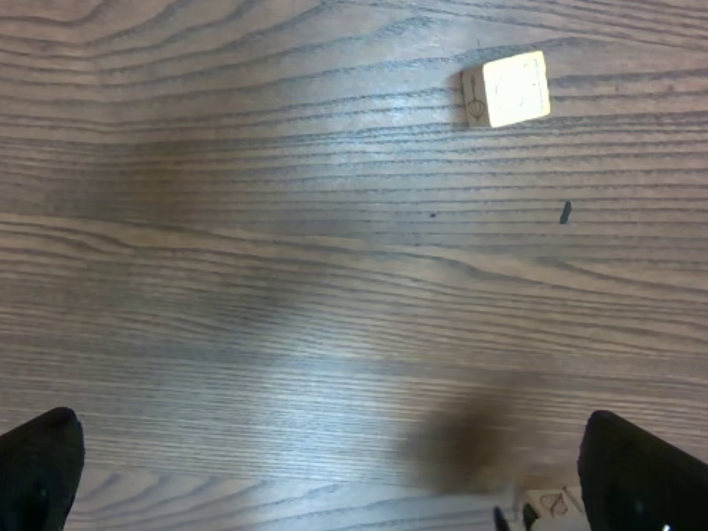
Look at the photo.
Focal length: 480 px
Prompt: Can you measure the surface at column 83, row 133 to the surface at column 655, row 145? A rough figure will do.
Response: 312 millimeters

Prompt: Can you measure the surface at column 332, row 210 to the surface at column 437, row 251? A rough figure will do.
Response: 65 millimeters

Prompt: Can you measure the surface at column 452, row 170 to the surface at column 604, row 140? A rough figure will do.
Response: 87 millimeters

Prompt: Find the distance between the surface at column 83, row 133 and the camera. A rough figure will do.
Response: 239 millimeters

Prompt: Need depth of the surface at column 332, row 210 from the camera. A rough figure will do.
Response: 266 millimeters

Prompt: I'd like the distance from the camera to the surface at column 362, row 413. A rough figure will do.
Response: 302 millimeters

